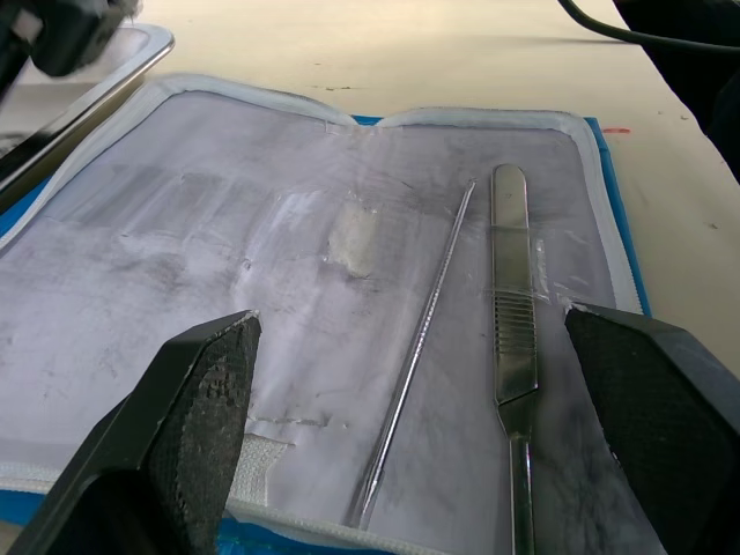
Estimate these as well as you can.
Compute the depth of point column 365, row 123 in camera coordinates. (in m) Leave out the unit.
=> 0.187
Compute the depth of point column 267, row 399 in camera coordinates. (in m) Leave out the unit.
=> 0.096
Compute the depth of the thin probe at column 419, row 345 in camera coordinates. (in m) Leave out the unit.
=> 0.103
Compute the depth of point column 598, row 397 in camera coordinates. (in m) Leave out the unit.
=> 0.083
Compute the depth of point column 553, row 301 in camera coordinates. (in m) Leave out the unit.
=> 0.108
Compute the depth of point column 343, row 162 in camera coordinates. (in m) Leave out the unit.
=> 0.164
